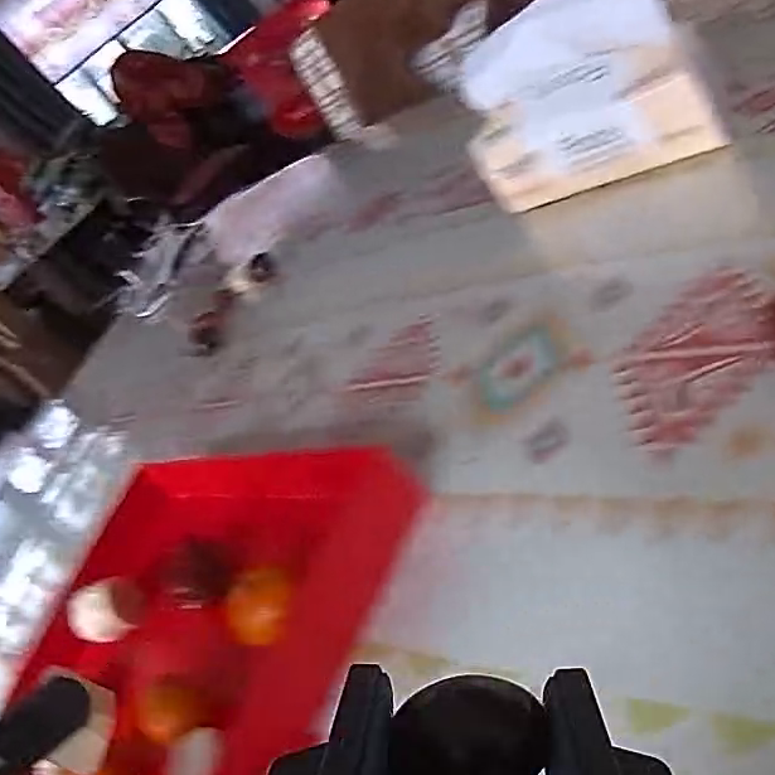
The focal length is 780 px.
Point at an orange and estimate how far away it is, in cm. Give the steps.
Pixel: (256, 605)
Opposite edges: (258, 567), (258, 645)
Apparent size = 645 - 567 = 78 px
Real size ≈ 3.3 cm
Depth = focal length × real size / apparent size = 780 × 3.3 / 78 = 33.0 cm
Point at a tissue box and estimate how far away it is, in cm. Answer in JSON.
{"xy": [655, 115], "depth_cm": 36.5}
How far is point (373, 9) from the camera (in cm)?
88.8
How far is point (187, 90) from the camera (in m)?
3.223
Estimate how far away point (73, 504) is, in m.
0.621
